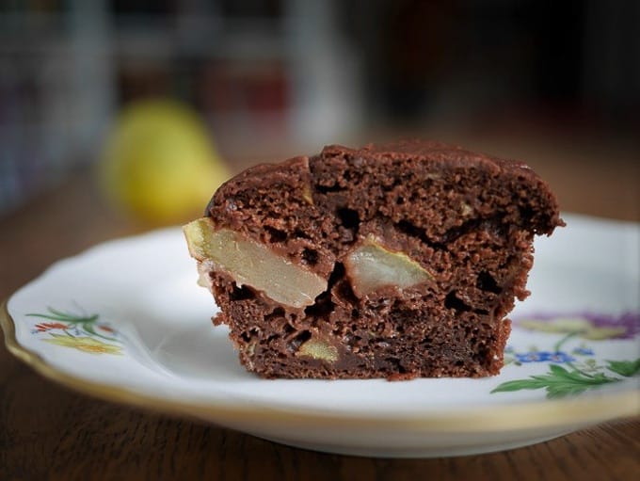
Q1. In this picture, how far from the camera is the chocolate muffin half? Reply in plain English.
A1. Along the camera's viewing axis, the chocolate muffin half is 8.7 inches out.

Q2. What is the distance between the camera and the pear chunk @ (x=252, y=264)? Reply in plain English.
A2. In this image, the depth of the pear chunk @ (x=252, y=264) is roughly 8.7 inches.

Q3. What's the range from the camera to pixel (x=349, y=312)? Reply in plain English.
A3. In camera coordinates, pixel (x=349, y=312) has a depth of 8.8 inches.

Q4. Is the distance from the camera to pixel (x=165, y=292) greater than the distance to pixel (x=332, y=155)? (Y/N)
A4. Y

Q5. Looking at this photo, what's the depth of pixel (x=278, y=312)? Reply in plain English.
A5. Pixel (x=278, y=312) lies at roughly 8.8 inches from the camera.

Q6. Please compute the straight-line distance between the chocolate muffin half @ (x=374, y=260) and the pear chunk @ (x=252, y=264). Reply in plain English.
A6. The pear chunk @ (x=252, y=264) lies at a distance from the chocolate muffin half @ (x=374, y=260) of about 0.9 inches.

